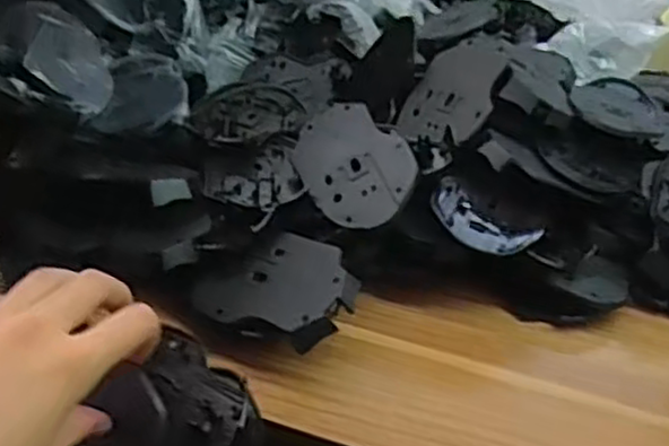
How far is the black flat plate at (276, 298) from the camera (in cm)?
49.1
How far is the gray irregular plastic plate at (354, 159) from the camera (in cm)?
55.5
